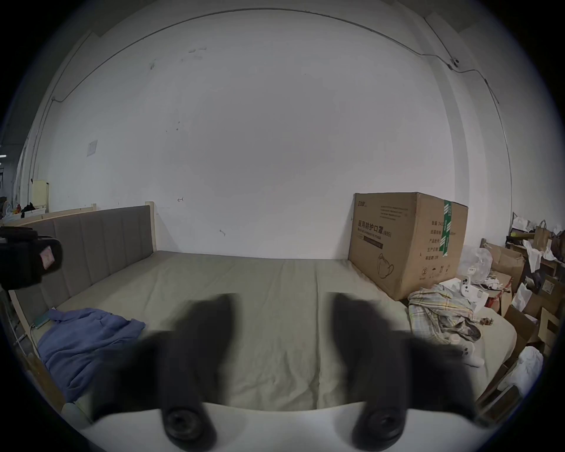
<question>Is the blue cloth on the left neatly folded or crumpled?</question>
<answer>The blue cloth is crumpled.</answer>
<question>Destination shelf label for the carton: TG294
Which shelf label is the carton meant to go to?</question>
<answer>The carton is meant to go to the shelf labelled TG294.</answer>
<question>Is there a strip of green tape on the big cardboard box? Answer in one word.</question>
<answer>Yes</answer>
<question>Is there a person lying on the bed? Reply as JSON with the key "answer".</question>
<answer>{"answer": "no"}</answer>
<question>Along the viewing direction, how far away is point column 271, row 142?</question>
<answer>103.4 cm.</answer>
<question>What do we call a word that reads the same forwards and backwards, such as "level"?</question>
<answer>A word that reads the same both ways is called a palindrome.</answer>
